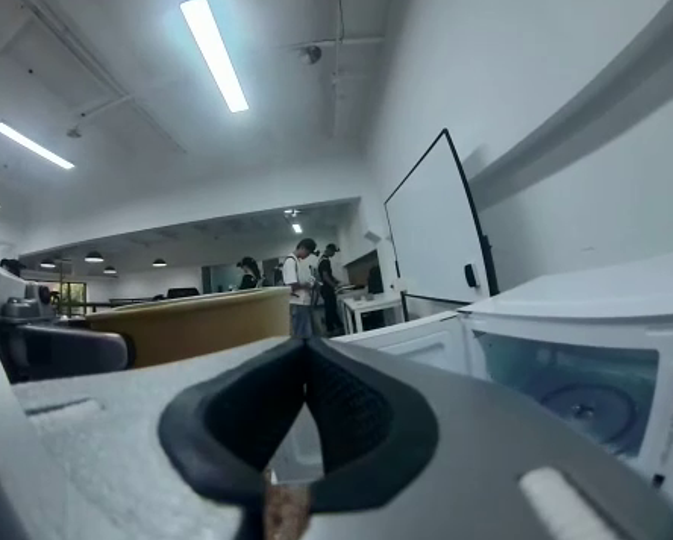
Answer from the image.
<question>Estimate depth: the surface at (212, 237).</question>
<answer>about 453.7 centimetres</answer>
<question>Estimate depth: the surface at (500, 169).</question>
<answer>about 106.0 centimetres</answer>
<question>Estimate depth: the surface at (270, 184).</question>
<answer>about 304.9 centimetres</answer>
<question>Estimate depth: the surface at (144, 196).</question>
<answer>about 284.1 centimetres</answer>
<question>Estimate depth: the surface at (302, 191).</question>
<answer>about 308.6 centimetres</answer>
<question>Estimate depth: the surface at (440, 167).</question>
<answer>about 115.9 centimetres</answer>
